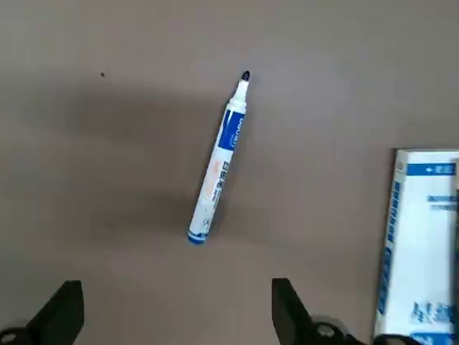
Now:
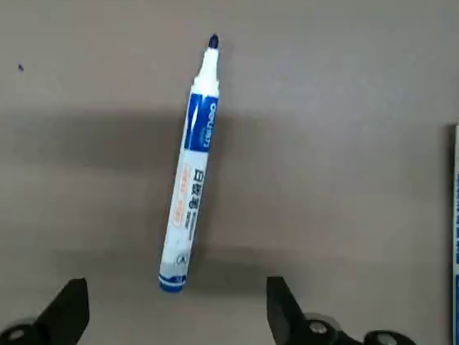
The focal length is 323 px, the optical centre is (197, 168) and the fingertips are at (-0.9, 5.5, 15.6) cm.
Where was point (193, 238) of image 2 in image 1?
[216, 206]
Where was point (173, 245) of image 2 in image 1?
[202, 212]
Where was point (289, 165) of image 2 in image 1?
[288, 165]
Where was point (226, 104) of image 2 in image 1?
[250, 119]
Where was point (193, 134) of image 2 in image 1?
[225, 137]
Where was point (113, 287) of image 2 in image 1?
[153, 237]
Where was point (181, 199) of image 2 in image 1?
[211, 180]
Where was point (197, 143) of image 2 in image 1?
[227, 144]
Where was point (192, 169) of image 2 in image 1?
[222, 161]
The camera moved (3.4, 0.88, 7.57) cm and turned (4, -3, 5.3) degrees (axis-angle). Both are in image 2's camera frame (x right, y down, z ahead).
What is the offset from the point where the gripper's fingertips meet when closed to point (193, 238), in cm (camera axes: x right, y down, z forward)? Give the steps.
In image 1: (216, 206)
Lens distortion: small
With the camera's turn undone = (216, 206) rotated by (-4, 3, -5.3) degrees = (238, 227)
Parallax in x = 238 - 193 = 45 px
Pixels from centre = 238 - 197 = 41 px
Depth = (focal length × move right - pixels from centre × move ahead) / parallax = (323 × 3.4 - 41 × 7.57) / 45 = (1098.2 - 310.37) / 45 = 787.83 / 45 = 17.5 cm
Right of the camera = (x - centre x) × depth / focal length = (193 - 197) × 17.5 / 323 = -0.2 cm
Down from the camera = (y - centre y) × depth / focal length = (238 - 168) × 17.5 / 323 = 3.8 cm
From the fingertips = (right, down, depth) - fingertips = (-0.2, 3.8, 17.5) - (-0.9, 5.5, 15.6) = (0.7, -1.7, 1.9) cm
Between the fingers? no
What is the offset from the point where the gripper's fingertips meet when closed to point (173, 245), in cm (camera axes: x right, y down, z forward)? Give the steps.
In image 1: (202, 212)
Lens distortion: small
With the camera's turn undone = (202, 212) rotated by (-4, 3, -5.3) degrees = (224, 234)
Parallax in x = 224 - 173 = 51 px
Pixels from centre = 224 - 197 = 27 px
Depth = (focal length × move right - pixels from centre × move ahead) / parallax = (323 × 3.4 - 27 × 7.57) / 51 = (1098.2 - 204.39) / 51 = 893.81 / 51 = 17.5 cm
Right of the camera = (x - centre x) × depth / focal length = (173 - 197) × 17.5 / 323 = -1.3 cm
Down from the camera = (y - centre y) × depth / focal length = (245 - 168) × 17.5 / 323 = 4.2 cm
From the fingertips = (right, down, depth) - fingertips = (-1.3, 4.2, 17.5) - (-0.9, 5.5, 15.6) = (-0.4, -1.3, 1.9) cm
Between the fingers? no
